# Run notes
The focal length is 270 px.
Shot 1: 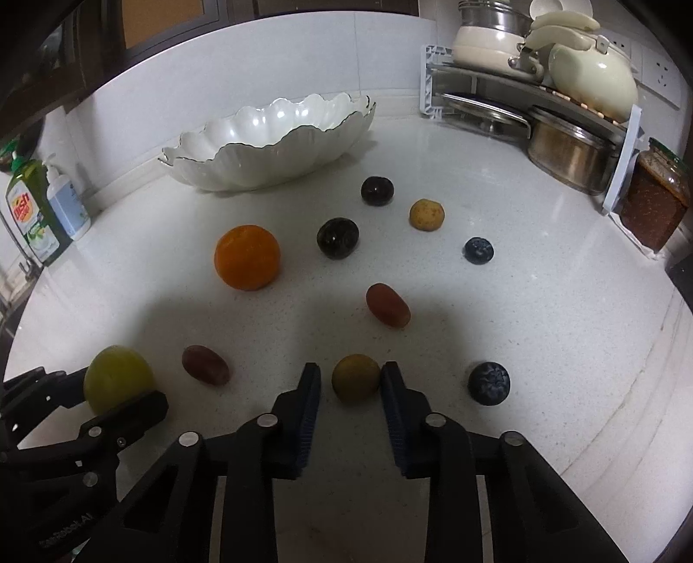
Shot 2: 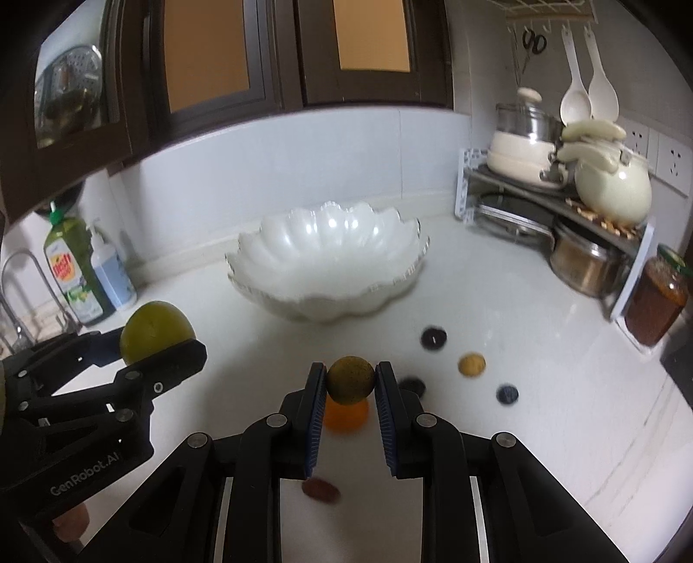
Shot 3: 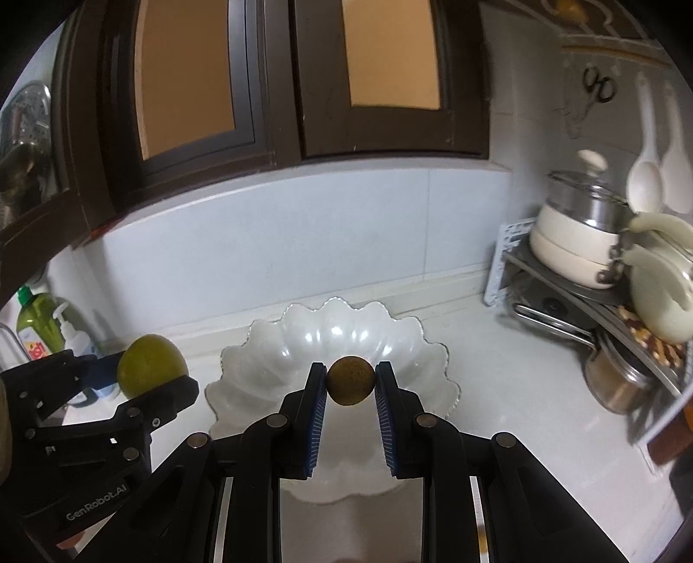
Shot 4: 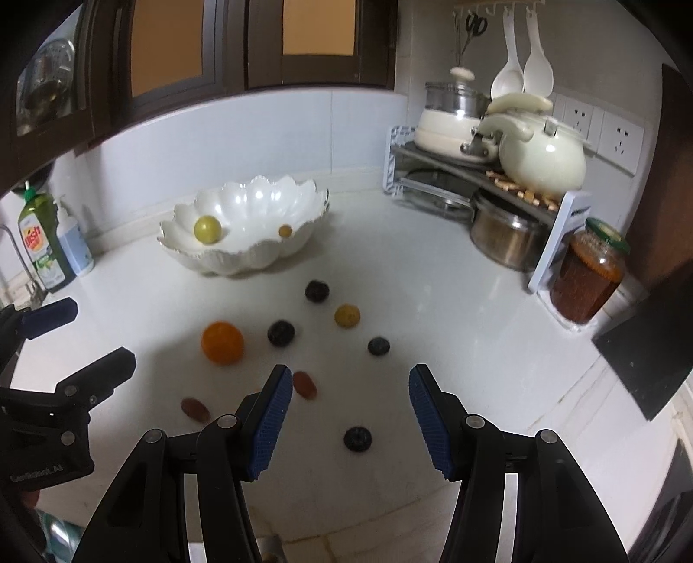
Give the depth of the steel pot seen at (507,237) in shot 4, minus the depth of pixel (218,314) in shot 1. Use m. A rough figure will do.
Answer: 0.20 meters
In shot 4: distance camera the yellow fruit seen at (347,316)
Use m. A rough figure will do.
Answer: about 0.28 meters
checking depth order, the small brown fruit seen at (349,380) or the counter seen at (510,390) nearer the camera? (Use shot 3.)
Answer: the small brown fruit
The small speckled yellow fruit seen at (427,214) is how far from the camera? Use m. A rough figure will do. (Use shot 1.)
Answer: about 0.19 meters
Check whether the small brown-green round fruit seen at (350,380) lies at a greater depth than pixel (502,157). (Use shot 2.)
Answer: no
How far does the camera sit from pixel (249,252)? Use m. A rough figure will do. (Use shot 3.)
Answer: about 0.36 meters
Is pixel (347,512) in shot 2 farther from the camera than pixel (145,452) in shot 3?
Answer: yes
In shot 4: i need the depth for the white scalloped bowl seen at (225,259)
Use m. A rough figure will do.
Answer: about 0.30 meters
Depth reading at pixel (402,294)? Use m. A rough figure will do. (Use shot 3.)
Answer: about 0.45 meters
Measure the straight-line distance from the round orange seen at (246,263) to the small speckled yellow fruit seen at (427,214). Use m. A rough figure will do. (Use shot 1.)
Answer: about 0.13 meters
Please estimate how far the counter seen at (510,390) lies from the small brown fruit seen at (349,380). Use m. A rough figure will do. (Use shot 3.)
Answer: about 0.32 meters
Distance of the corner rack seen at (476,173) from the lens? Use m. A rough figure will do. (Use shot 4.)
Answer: about 0.37 meters
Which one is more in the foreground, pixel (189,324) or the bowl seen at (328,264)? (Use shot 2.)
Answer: pixel (189,324)
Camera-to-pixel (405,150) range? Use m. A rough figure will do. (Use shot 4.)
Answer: about 0.47 meters
